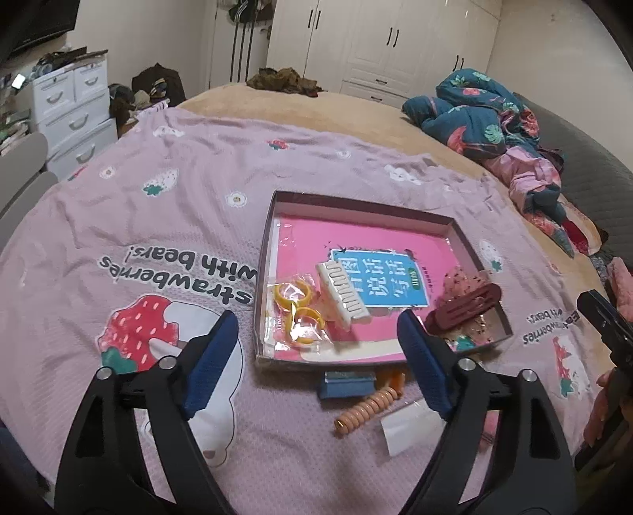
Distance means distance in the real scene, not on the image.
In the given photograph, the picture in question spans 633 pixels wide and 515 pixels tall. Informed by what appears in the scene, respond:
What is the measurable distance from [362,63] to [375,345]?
264.5 centimetres

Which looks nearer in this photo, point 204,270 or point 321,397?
point 321,397

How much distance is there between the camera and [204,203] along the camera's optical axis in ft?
1.045

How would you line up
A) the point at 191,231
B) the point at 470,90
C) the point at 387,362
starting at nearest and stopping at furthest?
the point at 387,362 < the point at 191,231 < the point at 470,90

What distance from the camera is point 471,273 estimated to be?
320 millimetres

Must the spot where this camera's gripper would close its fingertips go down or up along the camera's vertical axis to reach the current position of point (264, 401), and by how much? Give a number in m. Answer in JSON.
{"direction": "down", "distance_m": 0.090}

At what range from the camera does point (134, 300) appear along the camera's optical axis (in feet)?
0.667

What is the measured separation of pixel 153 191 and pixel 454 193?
2.109ft

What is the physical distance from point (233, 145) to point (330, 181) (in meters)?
0.223

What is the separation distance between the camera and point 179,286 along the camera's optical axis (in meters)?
0.231

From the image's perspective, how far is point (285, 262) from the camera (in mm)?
287

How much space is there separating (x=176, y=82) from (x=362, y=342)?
2.353 meters

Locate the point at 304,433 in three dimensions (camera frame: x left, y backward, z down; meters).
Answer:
(0.009, -0.158, 0.147)

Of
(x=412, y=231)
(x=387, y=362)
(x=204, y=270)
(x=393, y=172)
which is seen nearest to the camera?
(x=387, y=362)

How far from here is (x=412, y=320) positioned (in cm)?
9.9

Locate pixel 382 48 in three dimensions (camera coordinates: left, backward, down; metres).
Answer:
(-0.674, -1.750, -2.057)

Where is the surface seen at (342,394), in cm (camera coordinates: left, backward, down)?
(-2.1, -16.9, 11.2)

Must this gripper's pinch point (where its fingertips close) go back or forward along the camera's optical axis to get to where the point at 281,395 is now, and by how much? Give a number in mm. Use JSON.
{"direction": "forward", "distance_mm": 51}

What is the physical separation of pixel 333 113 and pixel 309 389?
0.982 metres

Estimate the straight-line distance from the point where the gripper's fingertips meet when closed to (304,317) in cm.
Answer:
10.8

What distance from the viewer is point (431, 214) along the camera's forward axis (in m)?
0.367

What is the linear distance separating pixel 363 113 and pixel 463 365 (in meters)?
1.188

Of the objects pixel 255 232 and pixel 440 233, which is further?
pixel 440 233

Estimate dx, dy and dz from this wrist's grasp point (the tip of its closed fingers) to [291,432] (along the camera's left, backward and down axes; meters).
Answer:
(0.019, -0.027, 0.110)

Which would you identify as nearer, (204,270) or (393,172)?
(204,270)

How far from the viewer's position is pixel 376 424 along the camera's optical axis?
0.169 meters

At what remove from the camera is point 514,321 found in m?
0.274
